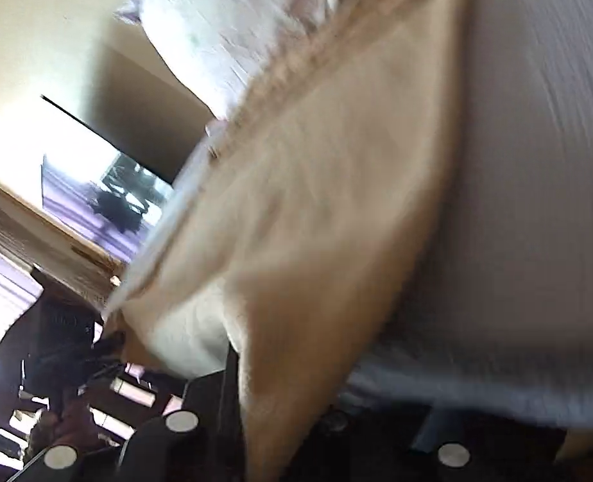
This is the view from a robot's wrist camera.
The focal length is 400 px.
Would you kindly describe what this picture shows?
This tilted, slightly blurry indoor view shows a beige piece of fabric hanging in front of a pale greyish-lilac surface, with black parts dotted with light round spots along the bottom edge and a bright room on the left.
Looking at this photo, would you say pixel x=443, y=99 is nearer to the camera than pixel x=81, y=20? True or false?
True.
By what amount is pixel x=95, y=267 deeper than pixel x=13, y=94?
~215.1 centimeters.
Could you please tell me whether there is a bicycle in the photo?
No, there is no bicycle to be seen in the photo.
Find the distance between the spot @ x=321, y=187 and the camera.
~18.7 centimeters.
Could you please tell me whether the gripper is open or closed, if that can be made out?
It's not clear from this view.
